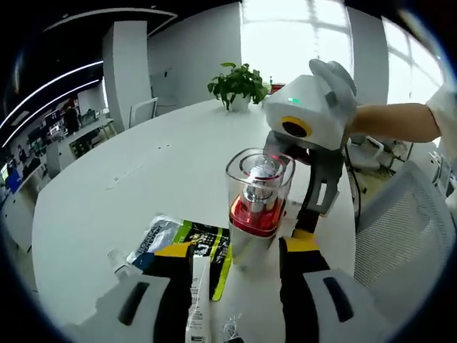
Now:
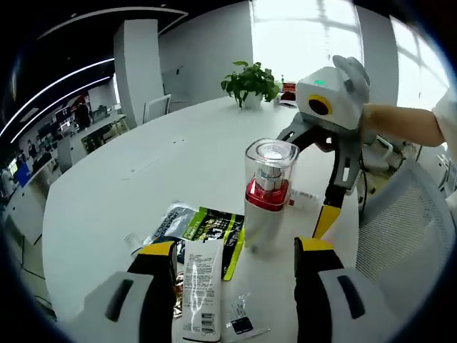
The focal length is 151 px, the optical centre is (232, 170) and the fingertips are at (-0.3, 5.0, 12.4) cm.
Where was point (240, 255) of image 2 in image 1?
[228, 273]
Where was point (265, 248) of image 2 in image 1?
[256, 268]
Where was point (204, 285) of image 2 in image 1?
[191, 307]
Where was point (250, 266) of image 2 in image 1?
[240, 286]
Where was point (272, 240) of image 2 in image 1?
[262, 261]
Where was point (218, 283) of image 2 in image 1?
[206, 304]
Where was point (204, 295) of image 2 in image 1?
[192, 318]
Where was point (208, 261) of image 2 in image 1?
[194, 282]
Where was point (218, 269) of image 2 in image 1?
[206, 288]
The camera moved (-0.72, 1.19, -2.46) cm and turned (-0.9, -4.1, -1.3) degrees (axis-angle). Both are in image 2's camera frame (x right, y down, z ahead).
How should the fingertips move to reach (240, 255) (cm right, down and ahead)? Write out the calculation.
Same point in image 1: (228, 273)
Lens distortion: too large to triangulate
Depth: about 20.0 cm
Right of the camera: about 1.2 cm
Down from the camera: about 12.6 cm
Offset = (right, down, depth) - fingertips = (1.2, 12.6, 20.0) - (-0.3, 5.0, 12.4) = (1.5, 7.6, 7.6) cm
If I closed now, would that point be between the fingertips? no
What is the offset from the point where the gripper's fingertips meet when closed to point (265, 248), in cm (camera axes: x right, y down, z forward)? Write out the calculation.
Same point in image 1: (256, 268)
Lens distortion: too large to triangulate
Depth: about 17.0 cm
Right of the camera: about 4.2 cm
Down from the camera: about 9.8 cm
Offset = (right, down, depth) - fingertips = (4.2, 9.8, 17.0) - (-0.3, 5.0, 12.4) = (4.5, 4.8, 4.6) cm
If I closed now, would that point be between the fingertips? no
